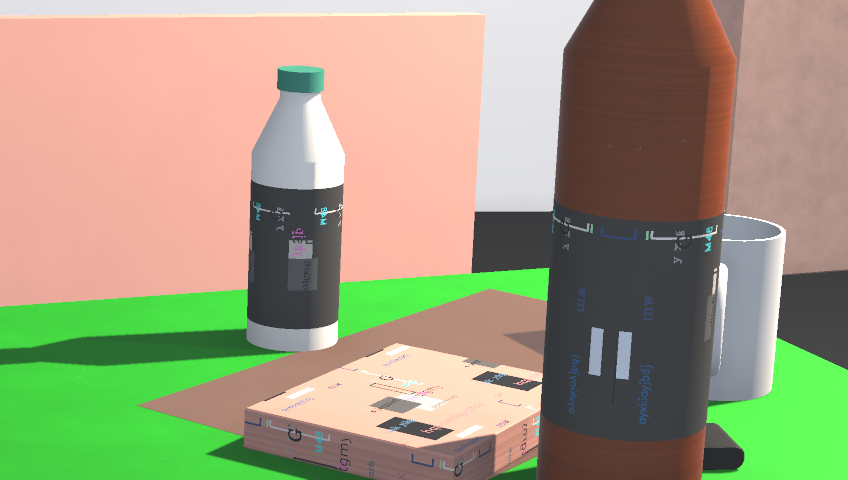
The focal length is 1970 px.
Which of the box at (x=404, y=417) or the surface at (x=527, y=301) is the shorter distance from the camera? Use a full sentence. Comparing the box at (x=404, y=417) and the surface at (x=527, y=301), the smaller distance from the camera belongs to the box at (x=404, y=417).
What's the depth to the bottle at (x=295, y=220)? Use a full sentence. The range from the camera to the bottle at (x=295, y=220) is 49.2 inches.
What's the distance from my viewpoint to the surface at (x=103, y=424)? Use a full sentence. The surface at (x=103, y=424) sits 43.7 inches from the camera.
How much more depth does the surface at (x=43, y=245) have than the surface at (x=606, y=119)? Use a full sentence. How much farther the surface at (x=43, y=245) is than the surface at (x=606, y=119) from the camera: 25.6 inches.
